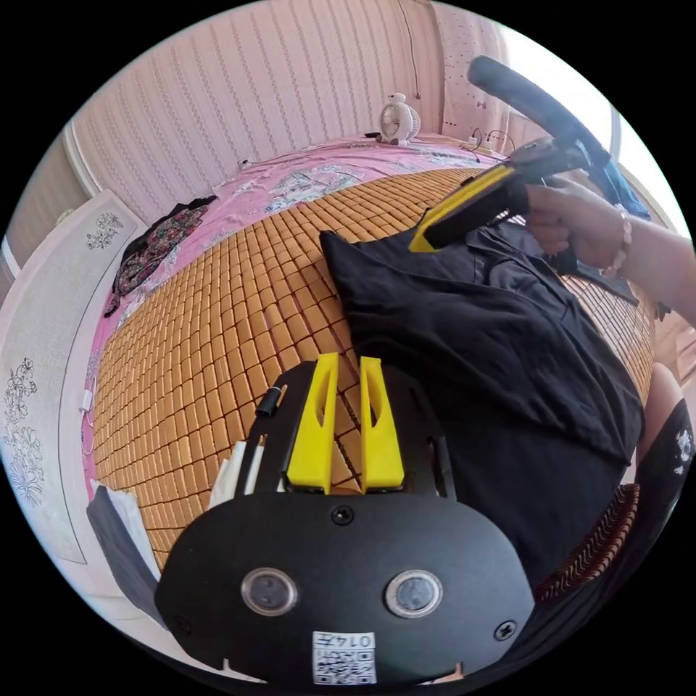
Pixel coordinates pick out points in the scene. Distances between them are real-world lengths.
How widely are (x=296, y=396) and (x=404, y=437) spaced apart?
50 millimetres

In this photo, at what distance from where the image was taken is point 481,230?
0.297 metres

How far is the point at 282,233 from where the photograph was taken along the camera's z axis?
375mm

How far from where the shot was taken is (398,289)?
246mm

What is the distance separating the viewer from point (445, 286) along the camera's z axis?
0.238 meters

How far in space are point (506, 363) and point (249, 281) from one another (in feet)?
1.284

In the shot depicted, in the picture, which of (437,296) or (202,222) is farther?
(202,222)

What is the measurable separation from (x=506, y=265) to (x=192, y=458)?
1.746ft

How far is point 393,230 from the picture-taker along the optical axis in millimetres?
329

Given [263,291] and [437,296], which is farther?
[263,291]

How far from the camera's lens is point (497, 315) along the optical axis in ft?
0.632

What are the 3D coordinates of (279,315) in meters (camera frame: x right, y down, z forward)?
(-0.100, -0.054, 0.270)

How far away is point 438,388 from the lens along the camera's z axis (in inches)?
7.16

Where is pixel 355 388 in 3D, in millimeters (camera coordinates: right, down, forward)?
(4, 35, 213)

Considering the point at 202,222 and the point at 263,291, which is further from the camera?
the point at 202,222

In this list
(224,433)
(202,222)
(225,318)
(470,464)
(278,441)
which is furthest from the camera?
(202,222)

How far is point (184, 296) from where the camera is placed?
1.138 feet

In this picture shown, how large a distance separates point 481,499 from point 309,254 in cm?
40.5

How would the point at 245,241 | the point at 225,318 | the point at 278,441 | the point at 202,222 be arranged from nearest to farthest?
the point at 278,441 < the point at 225,318 < the point at 245,241 < the point at 202,222

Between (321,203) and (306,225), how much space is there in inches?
4.63

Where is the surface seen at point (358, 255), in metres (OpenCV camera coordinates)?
(0.010, -0.147, 0.282)

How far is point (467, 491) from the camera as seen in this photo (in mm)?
145

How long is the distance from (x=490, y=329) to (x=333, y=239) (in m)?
0.256
